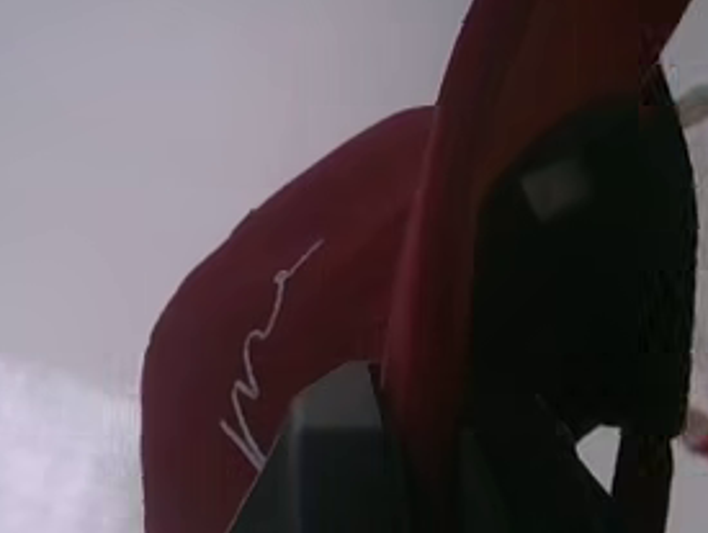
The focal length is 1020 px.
**Question:** From where this photo was taken, how far away is the surface at (529, 29)?
**Answer:** 0.086 m

**Question:** Which one is more in the foreground, the surface at (662, 395) or the surface at (433, 441)?
**Answer:** the surface at (433, 441)

**Question:** What's the z-distance of the surface at (534, 16) from the camera?
**Answer:** 0.088 m

**Question:** distance camera the surface at (420, 338)
**Answer:** 0.081 m

**Question:** Depth reading at the surface at (462, 307)?
**Answer:** 0.082 m

**Question:** Give me the depth of the surface at (467, 274).
**Answer:** 0.083 m

